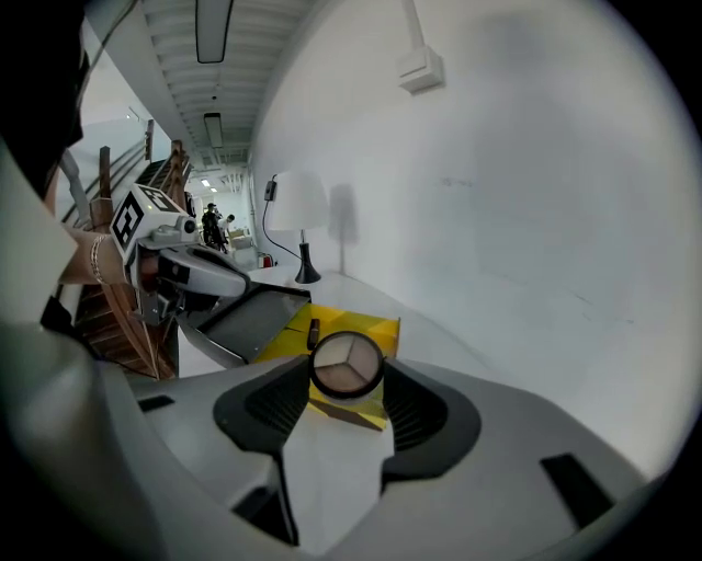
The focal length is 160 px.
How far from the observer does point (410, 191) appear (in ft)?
1.142

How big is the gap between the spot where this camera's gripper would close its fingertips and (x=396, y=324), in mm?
245

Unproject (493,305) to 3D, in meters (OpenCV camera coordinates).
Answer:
(0.277, 0.055, 0.257)

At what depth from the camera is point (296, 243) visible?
1.119 m

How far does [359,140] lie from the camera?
0.422 metres

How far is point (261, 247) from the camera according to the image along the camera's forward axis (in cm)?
271.2

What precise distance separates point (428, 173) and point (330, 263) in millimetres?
547

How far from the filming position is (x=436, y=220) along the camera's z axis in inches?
12.60

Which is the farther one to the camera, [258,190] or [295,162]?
[258,190]

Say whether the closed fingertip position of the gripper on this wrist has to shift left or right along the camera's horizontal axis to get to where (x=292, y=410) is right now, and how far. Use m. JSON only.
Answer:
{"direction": "left", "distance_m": 0.025}

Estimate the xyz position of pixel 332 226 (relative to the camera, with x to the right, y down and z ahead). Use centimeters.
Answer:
(-7.0, -21.0, 66.4)

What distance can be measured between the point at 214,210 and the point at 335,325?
16.089 feet

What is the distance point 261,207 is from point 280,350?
7.675ft

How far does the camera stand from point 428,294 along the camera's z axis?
0.379 meters

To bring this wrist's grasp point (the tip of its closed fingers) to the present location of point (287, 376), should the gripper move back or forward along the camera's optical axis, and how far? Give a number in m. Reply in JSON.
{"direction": "back", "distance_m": 0.033}

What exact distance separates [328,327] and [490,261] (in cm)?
35.8

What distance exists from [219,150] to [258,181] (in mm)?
2048

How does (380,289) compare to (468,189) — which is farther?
(380,289)

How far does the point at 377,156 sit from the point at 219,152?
4.376 metres

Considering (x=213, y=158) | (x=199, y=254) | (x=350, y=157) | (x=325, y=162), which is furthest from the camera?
(x=213, y=158)

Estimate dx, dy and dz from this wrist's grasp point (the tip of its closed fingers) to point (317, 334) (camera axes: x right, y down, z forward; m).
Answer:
(-0.059, 0.066, 0.216)

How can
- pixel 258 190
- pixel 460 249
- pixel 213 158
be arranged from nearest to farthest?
pixel 460 249, pixel 258 190, pixel 213 158

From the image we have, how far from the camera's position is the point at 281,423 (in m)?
0.062

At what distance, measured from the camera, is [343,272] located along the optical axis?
679mm

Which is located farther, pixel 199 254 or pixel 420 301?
pixel 420 301

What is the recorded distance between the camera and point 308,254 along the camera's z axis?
585mm

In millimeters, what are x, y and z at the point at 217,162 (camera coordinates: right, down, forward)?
(-3134, -2718, 2812)
